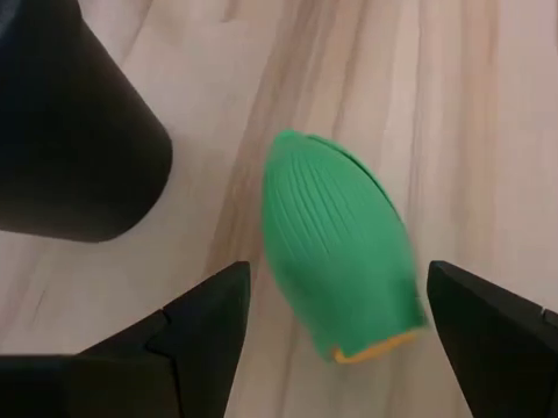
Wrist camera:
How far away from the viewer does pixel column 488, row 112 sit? around 158 mm
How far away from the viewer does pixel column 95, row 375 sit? around 41 mm
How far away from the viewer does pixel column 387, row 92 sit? around 182 mm
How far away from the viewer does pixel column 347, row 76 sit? around 196 mm
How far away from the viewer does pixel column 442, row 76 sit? around 174 mm
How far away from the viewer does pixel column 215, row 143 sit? around 212 mm
